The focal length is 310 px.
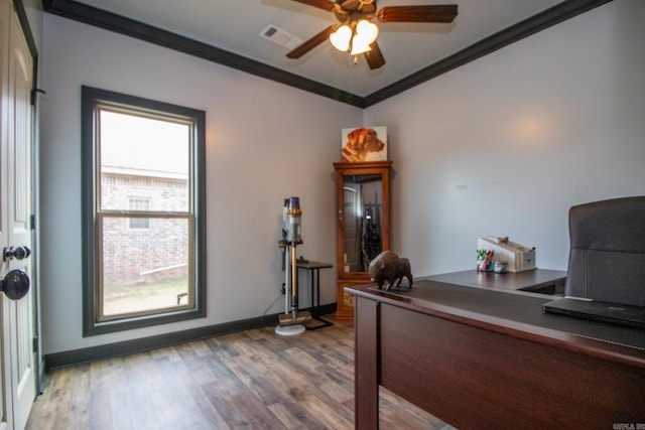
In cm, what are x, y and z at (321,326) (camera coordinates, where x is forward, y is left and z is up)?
(343, 1, -124)

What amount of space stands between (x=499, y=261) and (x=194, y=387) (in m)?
2.45

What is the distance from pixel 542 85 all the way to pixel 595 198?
106 centimetres

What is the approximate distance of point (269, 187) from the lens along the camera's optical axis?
11.7 feet

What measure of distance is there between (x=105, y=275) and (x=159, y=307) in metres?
0.55

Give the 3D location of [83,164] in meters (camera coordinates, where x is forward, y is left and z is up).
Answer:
(2.54, 1.96, 0.41)

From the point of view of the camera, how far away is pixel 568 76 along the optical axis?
252 centimetres

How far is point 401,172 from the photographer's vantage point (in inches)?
154

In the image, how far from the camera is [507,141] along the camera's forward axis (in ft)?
9.53

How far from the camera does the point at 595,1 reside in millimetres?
2369

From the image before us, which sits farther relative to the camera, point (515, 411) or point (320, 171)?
point (320, 171)

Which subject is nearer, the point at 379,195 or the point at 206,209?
the point at 206,209

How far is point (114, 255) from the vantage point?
273 centimetres

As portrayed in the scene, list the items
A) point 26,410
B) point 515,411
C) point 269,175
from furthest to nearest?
1. point 269,175
2. point 26,410
3. point 515,411

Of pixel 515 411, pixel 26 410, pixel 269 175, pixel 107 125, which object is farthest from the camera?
pixel 269 175

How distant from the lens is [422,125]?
3660 millimetres

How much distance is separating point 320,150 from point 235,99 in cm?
122

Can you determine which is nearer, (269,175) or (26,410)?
(26,410)

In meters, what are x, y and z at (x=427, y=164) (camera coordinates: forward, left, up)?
(3.61, -1.23, 0.59)

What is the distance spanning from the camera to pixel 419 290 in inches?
58.1

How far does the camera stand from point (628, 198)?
1.50m

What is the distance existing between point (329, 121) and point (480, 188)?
2056 mm

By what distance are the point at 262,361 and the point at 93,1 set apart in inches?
128
